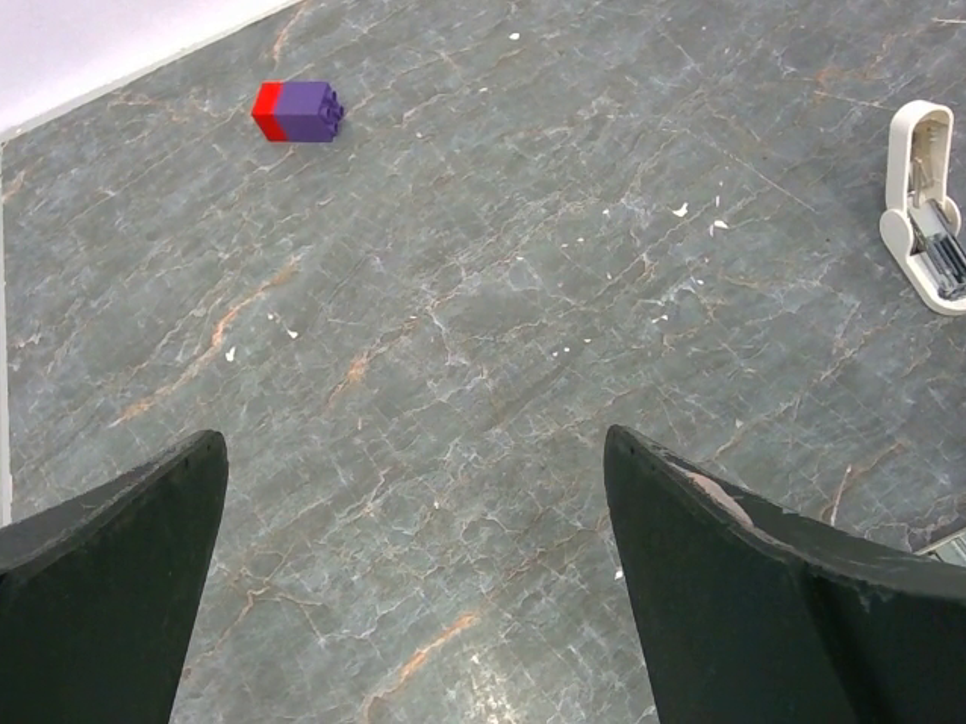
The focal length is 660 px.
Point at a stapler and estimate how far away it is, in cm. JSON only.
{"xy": [921, 223], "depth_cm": 35.2}
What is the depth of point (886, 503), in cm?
32.5
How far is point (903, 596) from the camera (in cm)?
5.8
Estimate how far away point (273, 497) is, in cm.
40.9
